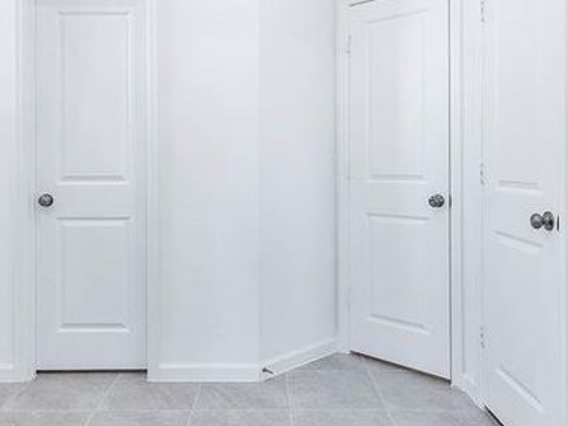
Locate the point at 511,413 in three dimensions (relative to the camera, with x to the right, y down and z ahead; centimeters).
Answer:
(94, 82, 255)

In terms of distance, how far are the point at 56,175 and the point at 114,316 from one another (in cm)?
83

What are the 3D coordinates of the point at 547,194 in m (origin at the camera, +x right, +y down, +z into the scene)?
(0.94, -0.08, 2.12)

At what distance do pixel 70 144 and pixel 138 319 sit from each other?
1.03m

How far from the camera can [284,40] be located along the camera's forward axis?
10.4ft

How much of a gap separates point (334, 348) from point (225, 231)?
105 centimetres

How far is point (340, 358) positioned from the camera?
351 cm

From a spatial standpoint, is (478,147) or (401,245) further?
(401,245)

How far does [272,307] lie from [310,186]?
2.36 ft

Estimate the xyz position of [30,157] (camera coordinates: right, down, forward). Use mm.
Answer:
(-1355, -305, 3058)

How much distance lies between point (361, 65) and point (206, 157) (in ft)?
3.57

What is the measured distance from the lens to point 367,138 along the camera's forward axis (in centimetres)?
340

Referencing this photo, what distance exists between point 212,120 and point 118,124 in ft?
1.75

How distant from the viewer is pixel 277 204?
127 inches

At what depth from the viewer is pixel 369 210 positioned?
3.43 meters

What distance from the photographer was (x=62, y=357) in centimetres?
322

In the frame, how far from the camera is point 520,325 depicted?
2.43 meters

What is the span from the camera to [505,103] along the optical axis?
8.05 feet

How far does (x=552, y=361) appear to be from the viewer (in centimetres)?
216
